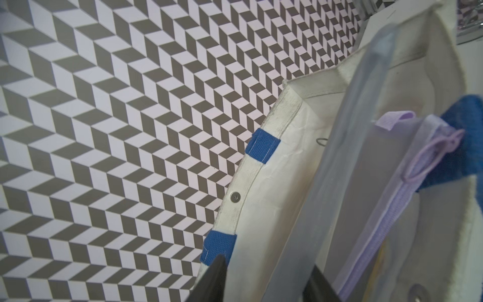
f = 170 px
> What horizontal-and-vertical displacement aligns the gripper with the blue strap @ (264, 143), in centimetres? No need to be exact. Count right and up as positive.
[2, 0]
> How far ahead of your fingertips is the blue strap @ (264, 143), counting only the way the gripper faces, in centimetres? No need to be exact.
15
